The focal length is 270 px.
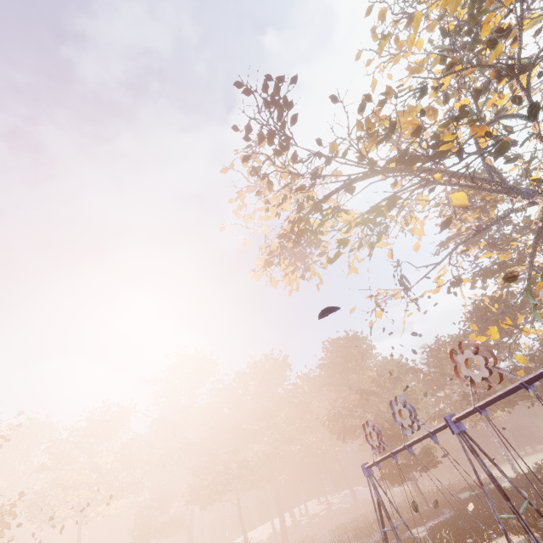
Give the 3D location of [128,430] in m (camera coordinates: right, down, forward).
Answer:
(-28.86, 32.12, 54.81)

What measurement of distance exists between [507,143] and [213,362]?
69.3 metres

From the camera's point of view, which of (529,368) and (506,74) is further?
(529,368)

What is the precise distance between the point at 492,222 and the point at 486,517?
803 inches

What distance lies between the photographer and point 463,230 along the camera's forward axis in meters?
40.4

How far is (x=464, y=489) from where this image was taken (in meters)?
35.1

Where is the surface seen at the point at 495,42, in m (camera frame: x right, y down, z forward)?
(10.14, -10.34, 12.27)

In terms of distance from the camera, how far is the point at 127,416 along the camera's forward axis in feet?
182

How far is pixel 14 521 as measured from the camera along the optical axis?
2916 inches

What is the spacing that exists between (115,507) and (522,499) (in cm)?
6249

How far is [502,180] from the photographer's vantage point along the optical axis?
1549cm

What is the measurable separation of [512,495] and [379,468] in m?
22.4

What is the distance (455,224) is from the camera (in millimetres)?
38625

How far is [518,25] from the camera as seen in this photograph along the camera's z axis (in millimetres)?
9602

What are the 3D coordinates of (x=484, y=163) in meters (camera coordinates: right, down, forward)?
(13.23, -6.70, 16.83)

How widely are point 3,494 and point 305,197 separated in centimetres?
9387

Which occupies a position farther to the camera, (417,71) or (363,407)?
(363,407)

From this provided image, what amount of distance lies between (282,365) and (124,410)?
36.1 metres

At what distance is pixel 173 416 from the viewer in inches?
2790

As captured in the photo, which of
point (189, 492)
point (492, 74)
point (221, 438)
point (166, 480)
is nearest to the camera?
point (492, 74)

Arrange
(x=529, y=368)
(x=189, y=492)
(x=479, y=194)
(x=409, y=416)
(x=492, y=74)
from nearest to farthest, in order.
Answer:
(x=409, y=416) → (x=492, y=74) → (x=529, y=368) → (x=479, y=194) → (x=189, y=492)

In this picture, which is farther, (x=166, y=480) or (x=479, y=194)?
(x=166, y=480)

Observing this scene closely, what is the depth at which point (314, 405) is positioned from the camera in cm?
6800
